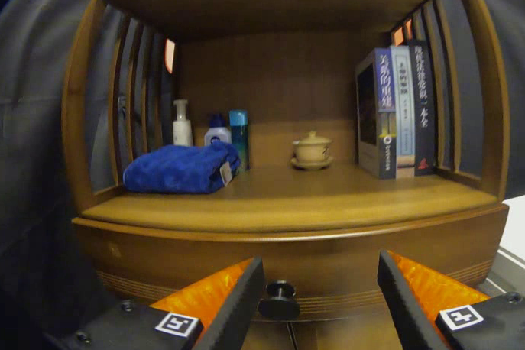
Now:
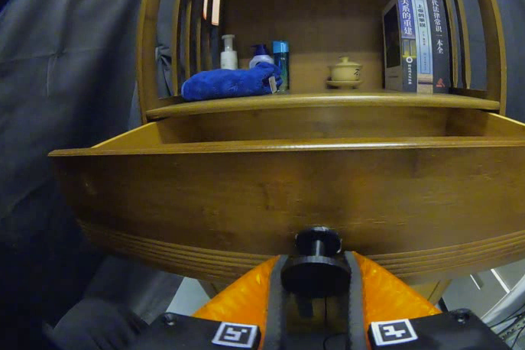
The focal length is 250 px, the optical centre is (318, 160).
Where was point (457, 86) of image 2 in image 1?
[443, 167]
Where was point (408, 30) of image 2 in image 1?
[387, 100]
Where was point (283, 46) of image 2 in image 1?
[242, 118]
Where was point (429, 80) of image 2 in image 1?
[410, 162]
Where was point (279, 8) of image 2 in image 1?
[238, 66]
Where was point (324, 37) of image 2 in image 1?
[289, 102]
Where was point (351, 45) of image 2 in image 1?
[321, 112]
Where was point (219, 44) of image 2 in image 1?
[171, 111]
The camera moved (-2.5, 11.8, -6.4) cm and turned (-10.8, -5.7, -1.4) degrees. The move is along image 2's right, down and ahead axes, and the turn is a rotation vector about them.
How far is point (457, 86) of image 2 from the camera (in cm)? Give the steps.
In image 1: (443, 167)
Lens distortion: too large to triangulate
Depth by eye ~ 42.5 cm
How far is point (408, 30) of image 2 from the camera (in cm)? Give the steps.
In image 1: (387, 100)
Lens distortion: too large to triangulate
Depth by eye ~ 40.8 cm
